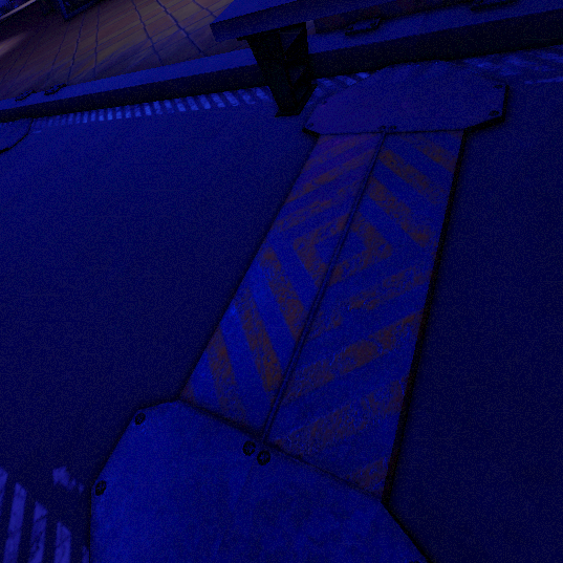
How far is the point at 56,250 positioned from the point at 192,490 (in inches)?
75.9

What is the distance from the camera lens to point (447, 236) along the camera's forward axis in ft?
4.60

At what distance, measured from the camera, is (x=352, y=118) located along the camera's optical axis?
80.3 inches

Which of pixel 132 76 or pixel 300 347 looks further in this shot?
pixel 132 76

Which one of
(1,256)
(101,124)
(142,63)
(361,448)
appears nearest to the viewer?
(361,448)

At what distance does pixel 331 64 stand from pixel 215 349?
2.28 meters

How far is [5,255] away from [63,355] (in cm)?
136

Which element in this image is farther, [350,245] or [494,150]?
[494,150]

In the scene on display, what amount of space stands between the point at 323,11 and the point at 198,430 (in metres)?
2.03

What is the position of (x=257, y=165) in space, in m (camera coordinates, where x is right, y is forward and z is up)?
(-0.16, 2.11, 0.74)

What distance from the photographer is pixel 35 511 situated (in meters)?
1.21

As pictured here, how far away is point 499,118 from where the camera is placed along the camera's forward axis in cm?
168

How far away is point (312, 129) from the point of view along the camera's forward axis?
2.10 metres

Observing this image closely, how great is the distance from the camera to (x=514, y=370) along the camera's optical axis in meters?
1.06

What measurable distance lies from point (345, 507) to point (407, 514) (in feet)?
0.53

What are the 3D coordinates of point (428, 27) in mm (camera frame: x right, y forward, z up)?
(943, 2188, 1643)

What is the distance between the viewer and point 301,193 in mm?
1778

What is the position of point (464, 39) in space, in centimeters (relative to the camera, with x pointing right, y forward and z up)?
(112, 209, 149)

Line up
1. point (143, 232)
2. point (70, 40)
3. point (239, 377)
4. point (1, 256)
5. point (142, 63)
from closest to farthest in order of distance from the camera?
1. point (239, 377)
2. point (143, 232)
3. point (1, 256)
4. point (142, 63)
5. point (70, 40)

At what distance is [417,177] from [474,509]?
129 centimetres

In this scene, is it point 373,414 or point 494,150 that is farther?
point 494,150

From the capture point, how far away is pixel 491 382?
106 cm

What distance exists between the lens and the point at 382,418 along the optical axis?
3.45ft
